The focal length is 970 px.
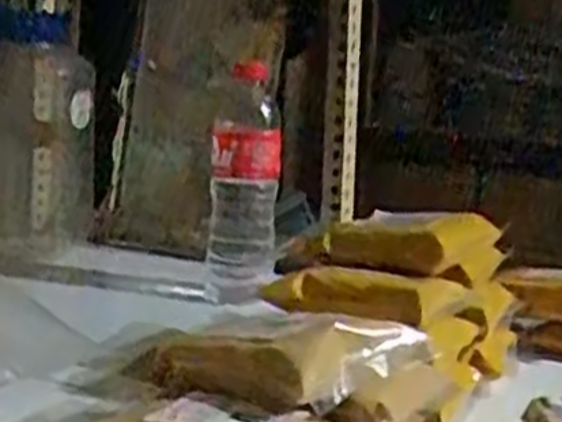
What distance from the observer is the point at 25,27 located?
1.14m

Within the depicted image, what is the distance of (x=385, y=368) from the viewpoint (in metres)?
0.52

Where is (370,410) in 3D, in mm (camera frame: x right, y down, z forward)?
(48, 105, 513)

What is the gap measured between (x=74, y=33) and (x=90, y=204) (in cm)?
21.0

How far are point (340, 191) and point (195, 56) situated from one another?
0.24 metres

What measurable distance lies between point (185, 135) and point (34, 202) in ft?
0.67

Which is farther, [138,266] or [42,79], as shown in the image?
[42,79]

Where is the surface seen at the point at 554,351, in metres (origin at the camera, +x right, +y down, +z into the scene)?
(0.226, 0.116, 0.797)

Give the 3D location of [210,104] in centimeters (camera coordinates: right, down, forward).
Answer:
(-8.4, -12.7, 115.7)

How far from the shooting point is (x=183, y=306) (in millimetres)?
926

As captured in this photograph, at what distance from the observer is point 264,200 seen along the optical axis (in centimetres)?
90.5

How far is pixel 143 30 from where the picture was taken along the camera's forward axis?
115.1cm

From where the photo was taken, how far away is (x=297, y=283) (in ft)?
2.09

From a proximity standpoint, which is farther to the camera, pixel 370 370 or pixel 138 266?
pixel 138 266

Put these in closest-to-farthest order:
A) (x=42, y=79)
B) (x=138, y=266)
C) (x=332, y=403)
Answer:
(x=332, y=403), (x=138, y=266), (x=42, y=79)

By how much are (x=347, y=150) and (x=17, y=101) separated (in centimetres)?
40.9

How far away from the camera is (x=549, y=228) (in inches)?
45.44

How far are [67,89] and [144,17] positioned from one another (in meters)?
0.13

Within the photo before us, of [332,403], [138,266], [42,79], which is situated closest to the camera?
[332,403]

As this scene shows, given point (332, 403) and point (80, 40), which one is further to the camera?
point (80, 40)

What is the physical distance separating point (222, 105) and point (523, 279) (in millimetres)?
481

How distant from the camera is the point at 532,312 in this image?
785mm

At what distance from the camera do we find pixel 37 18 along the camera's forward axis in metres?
1.14
